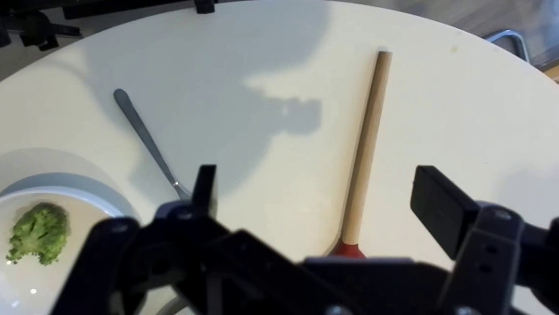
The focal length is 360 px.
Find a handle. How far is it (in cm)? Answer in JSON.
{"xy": [360, 174], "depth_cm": 40.6}
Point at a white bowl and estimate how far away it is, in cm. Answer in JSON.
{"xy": [2, 286], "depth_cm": 38.0}
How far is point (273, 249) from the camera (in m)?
0.092
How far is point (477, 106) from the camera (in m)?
0.405
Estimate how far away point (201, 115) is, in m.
0.385
